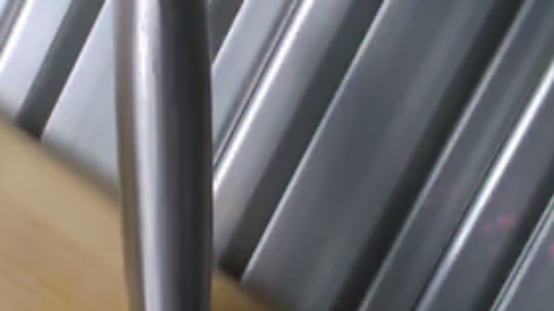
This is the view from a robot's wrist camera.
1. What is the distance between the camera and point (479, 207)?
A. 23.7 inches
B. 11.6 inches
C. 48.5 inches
B
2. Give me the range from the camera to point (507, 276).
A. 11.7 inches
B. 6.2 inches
A
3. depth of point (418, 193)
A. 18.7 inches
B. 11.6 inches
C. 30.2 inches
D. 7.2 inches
B
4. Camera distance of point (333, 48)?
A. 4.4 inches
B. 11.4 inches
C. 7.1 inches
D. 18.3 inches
B
